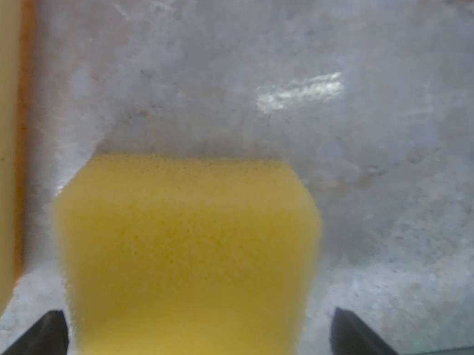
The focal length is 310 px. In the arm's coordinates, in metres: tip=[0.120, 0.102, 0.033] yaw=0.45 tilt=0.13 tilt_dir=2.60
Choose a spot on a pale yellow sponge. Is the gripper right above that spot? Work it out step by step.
Pale yellow sponge: pixel (190, 239)
Going straight down, the gripper lands at: (195, 328)
Gap right in the picture ≈ -0.001 m
Gap up in the picture ≈ 0.035 m
Picture right, in the arm's axes = (cos(yaw), sin(yaw)) = (cos(0.45), sin(0.45)) = (0.900, 0.435)
Picture up, in the arm's axes = (-sin(yaw), cos(yaw)) = (-0.435, 0.900)
Move = gap right × picture right + gap up × picture up = -0.001 × (0.900, 0.435) + 0.035 × (-0.435, 0.900) = (-0.016, 0.031) m
New position = tip + move = (0.120, 0.102) + (-0.016, 0.031) = (0.104, 0.133) m
Distance to move = √((-0.016)² + 0.031²) = 0.035 m
Lined up (within 0.02 m)? 0.035 ≥ 0.02, so no
